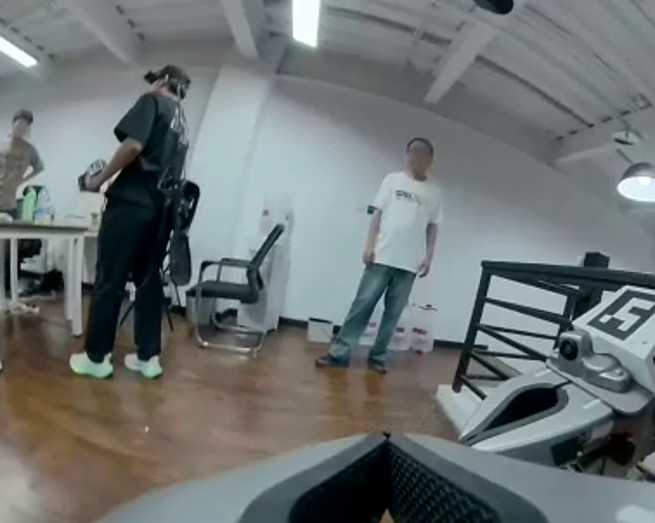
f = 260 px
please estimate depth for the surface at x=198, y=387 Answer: That's 125.6 centimeters.
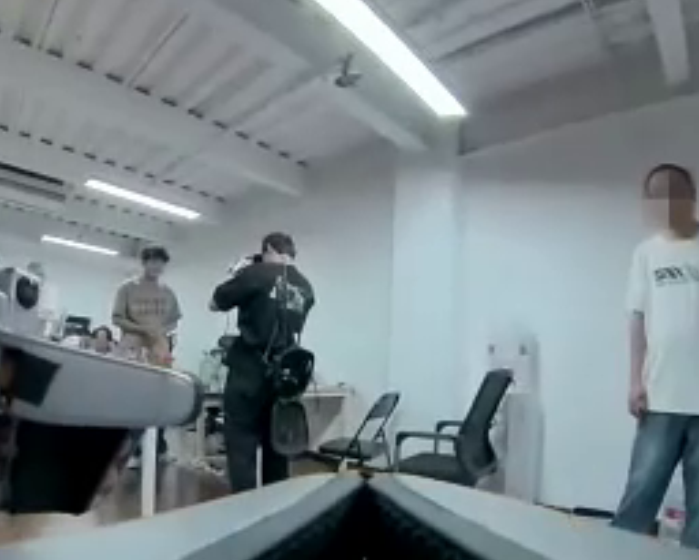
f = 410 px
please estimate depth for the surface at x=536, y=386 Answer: That's 219.9 centimeters.
